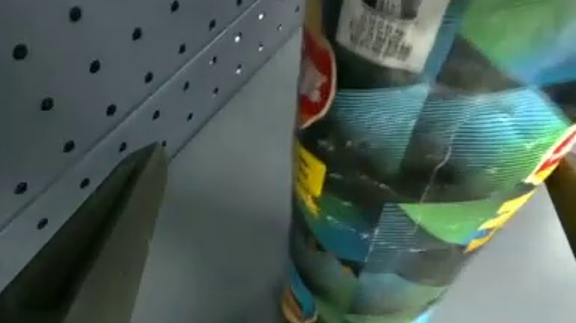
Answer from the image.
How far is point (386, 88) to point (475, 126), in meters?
0.017 meters or so.
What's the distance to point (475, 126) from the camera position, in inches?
Estimated at 3.4 inches.
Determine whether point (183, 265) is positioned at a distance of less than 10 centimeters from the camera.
no
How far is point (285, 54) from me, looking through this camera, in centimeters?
35.7 centimeters from the camera.
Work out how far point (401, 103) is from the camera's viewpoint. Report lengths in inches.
Depth: 3.5 inches.
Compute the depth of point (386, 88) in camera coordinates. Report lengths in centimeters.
Close to 8.7 centimeters.
